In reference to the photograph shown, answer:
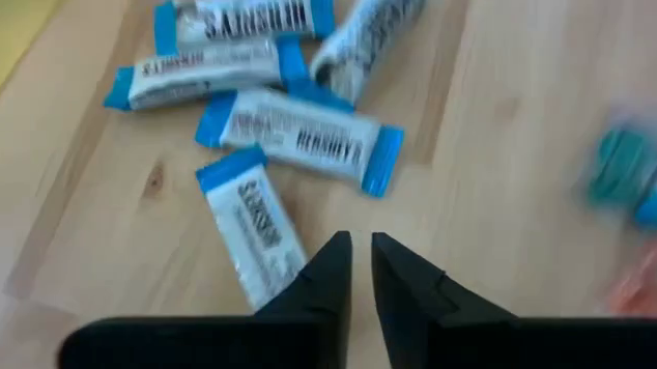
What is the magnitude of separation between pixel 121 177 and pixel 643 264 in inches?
9.56

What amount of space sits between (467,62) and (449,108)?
0.028 metres

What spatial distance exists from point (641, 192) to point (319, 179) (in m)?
0.150

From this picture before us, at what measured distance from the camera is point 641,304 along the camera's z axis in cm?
14.2

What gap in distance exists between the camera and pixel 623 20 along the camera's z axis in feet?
0.590

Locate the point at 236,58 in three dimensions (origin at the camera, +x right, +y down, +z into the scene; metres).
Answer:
(-0.044, -0.060, 0.161)

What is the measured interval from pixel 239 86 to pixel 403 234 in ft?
0.341

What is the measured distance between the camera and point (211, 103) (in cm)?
16.1

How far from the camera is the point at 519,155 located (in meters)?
0.165

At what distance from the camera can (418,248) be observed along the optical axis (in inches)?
6.12

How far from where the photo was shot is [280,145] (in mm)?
155

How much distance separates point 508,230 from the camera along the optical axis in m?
0.157

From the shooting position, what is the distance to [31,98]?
0.558 ft

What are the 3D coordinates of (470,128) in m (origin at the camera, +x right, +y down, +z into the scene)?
(0.071, -0.028, 0.168)

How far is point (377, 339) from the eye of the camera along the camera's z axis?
14.7 cm

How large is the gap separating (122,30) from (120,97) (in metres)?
0.050

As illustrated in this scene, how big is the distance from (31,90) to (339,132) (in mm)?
159

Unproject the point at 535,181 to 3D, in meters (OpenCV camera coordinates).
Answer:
(0.101, -0.001, 0.162)

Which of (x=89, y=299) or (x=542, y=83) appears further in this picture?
(x=542, y=83)
